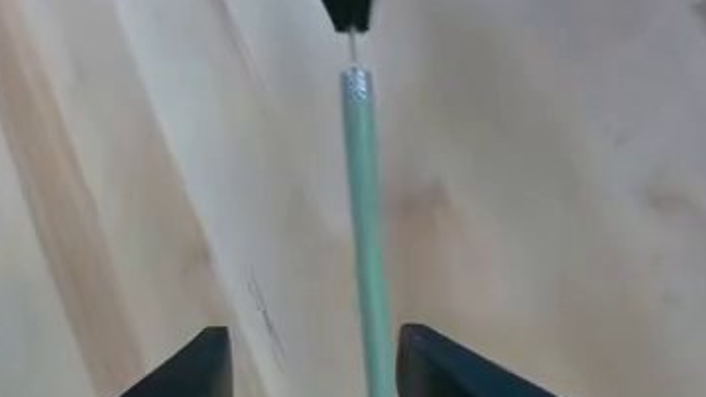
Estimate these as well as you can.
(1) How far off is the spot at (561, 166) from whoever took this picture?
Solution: 21 cm, roughly.
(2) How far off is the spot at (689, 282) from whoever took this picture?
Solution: 20 cm, roughly.
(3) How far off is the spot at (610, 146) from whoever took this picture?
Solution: 21 cm, roughly.
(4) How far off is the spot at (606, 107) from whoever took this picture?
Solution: 21 cm, roughly.
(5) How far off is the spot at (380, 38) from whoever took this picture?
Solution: 24 cm, roughly.
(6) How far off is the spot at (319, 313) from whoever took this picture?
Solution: 23 cm, roughly.
